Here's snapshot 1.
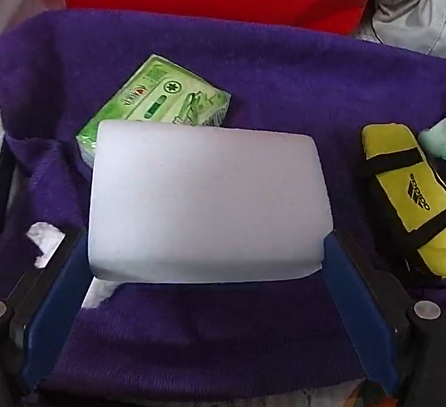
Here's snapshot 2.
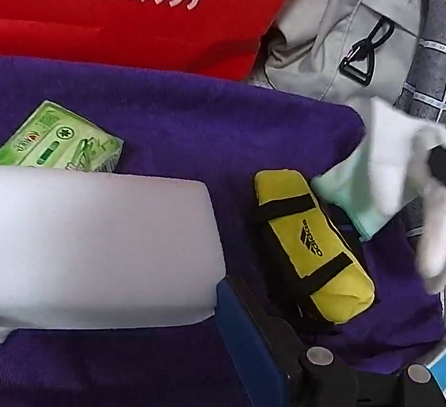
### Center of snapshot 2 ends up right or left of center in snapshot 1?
Right.

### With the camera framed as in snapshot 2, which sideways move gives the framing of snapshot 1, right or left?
Left.

